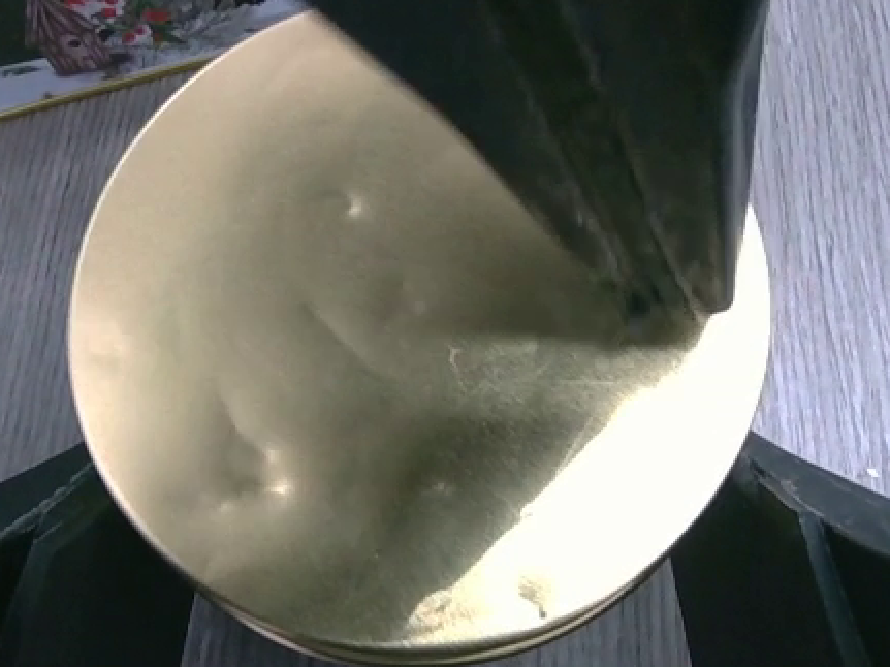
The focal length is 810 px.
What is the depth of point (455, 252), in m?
0.094
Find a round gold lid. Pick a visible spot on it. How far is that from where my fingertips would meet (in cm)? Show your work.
Where the fingertips would meet: pixel (435, 405), depth ≈ 14.9 cm
Round gold lid: pixel (366, 405), depth ≈ 8.8 cm
Forward = object depth − fingertip depth = 8.8 − 14.9 = -6.1 cm
Right of the fingertips ≈ -0.6 cm
Down from the fingertips ≈ -0.7 cm
Total distance = √(forward² + right² + down²) = √((-6.1)² + (-0.6)² + (-0.7)²) = 6.2 cm
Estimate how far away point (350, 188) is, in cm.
9.7
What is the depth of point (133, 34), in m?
0.172
